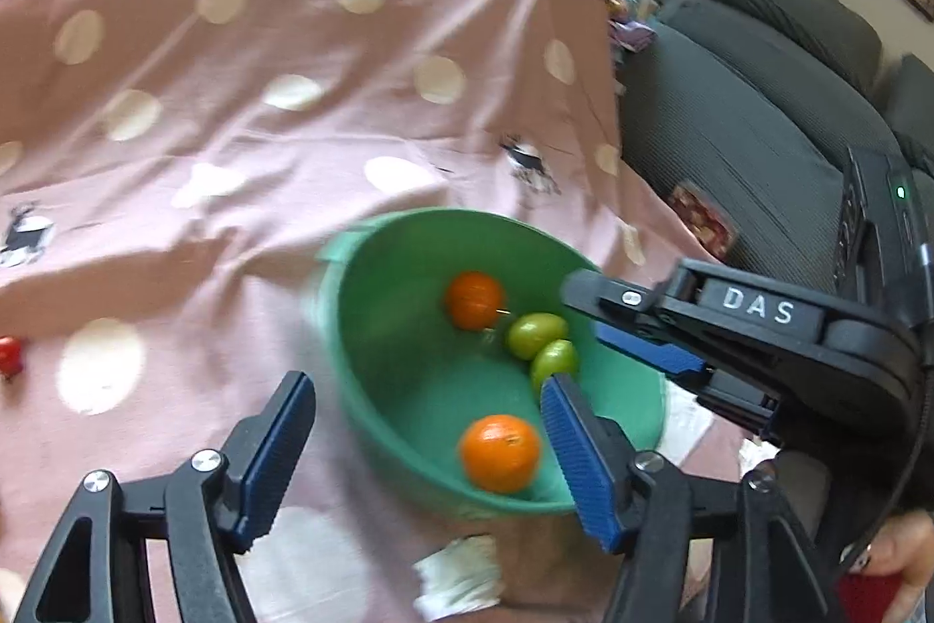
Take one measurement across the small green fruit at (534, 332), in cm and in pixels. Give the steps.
Real size ≈ 4.4 cm
Endpoints: (508, 350), (559, 316)
Size in pixels = √((559 - 508)² + (350 - 316)²) = 61 px
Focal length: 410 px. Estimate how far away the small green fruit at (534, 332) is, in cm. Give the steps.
Distance from the camera = focal length × real size / size in pixels = 410 × 4.4 / 61 = 29.6 cm
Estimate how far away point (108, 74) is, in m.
0.329
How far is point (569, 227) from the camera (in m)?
0.475
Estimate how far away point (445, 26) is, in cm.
50.4
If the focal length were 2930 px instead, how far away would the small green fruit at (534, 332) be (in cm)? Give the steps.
Distance from the camera = focal length × real size / size in pixels = 2930 × 4.4 / 61 = 211.3 cm
